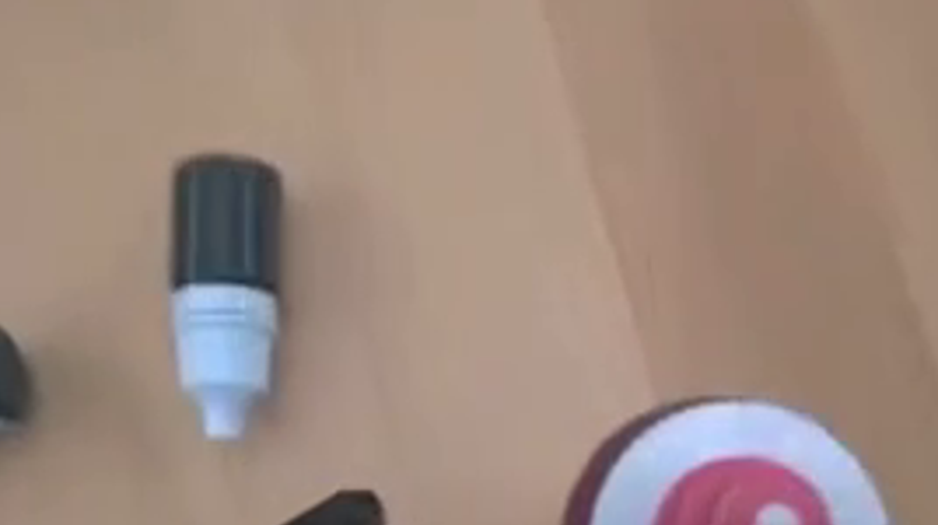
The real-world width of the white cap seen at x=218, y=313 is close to 0.6 inches.
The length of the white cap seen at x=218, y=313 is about 1.0 inches.
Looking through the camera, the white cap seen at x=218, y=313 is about 7.4 inches away.
